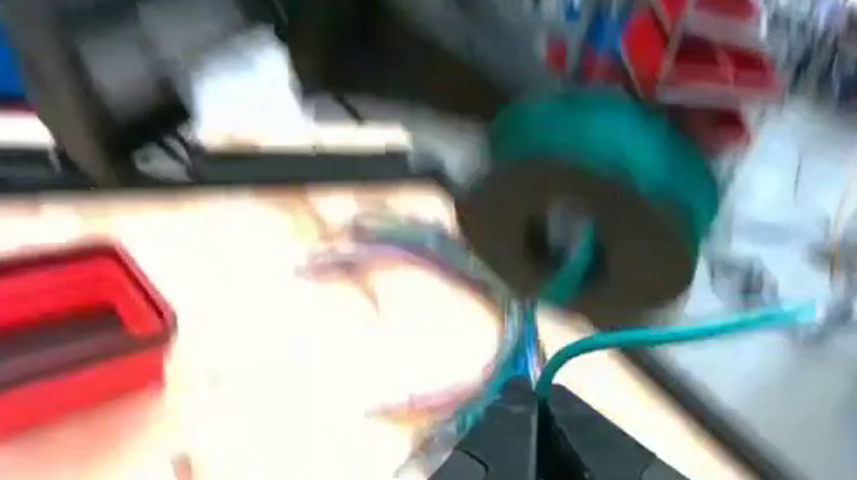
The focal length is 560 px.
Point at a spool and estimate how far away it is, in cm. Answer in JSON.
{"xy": [595, 167], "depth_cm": 13.0}
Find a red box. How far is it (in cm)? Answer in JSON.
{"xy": [52, 323], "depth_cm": 37.0}
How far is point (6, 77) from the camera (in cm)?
152.2
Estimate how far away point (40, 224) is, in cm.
46.2
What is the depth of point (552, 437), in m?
0.086
